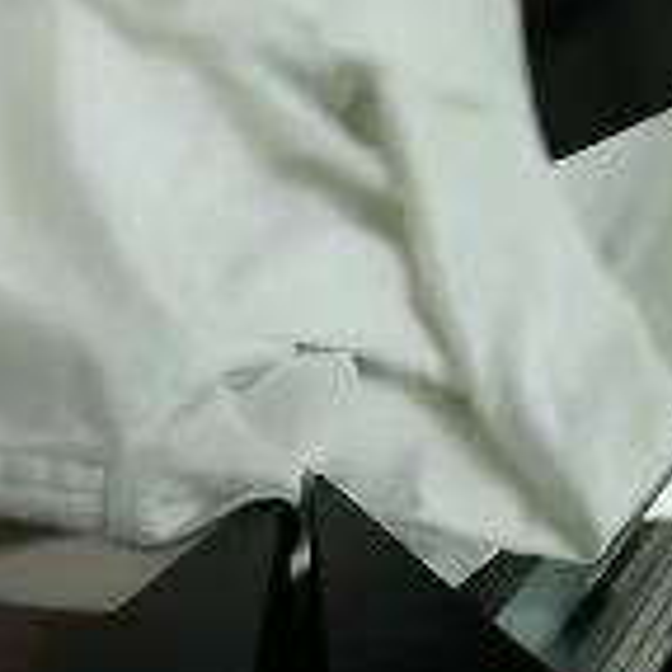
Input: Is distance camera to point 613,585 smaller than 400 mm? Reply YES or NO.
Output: NO
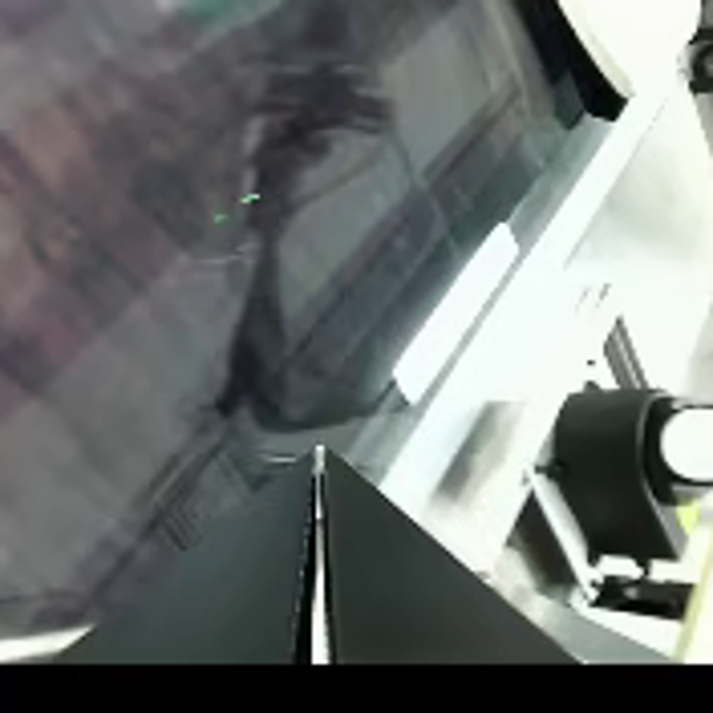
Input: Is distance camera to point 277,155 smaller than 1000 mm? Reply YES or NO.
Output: YES
